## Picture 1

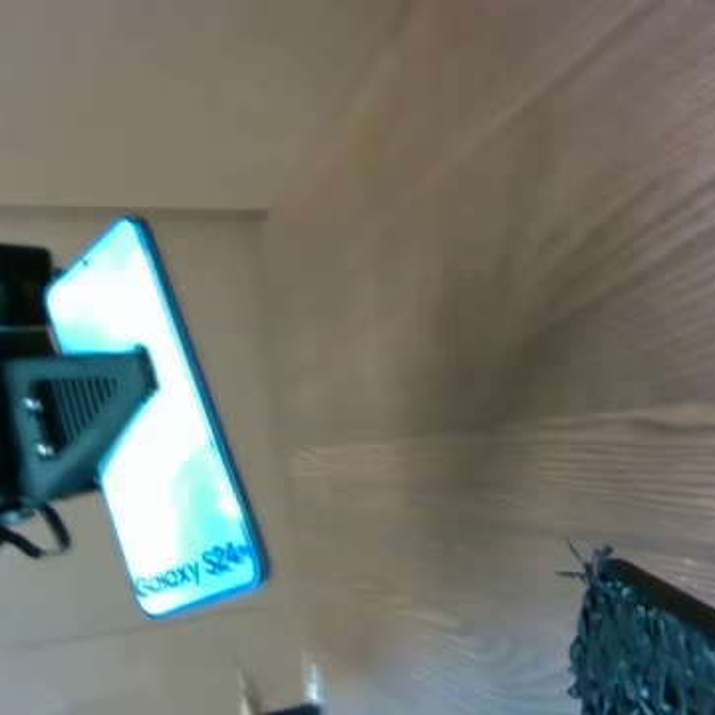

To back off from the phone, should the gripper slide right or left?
Right.
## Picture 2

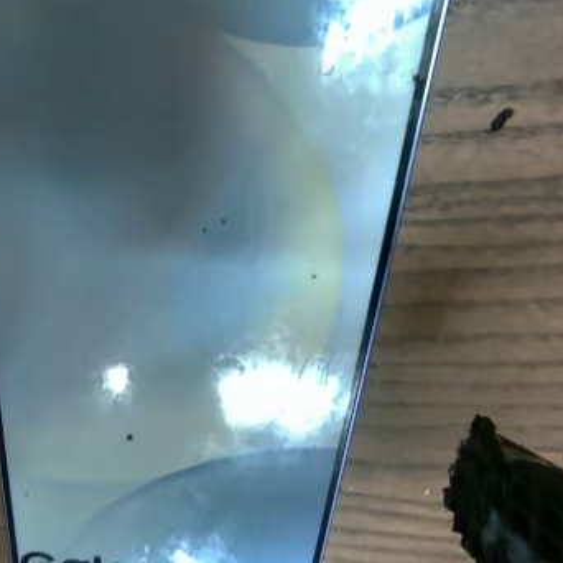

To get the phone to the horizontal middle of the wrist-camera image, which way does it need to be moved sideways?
Right.
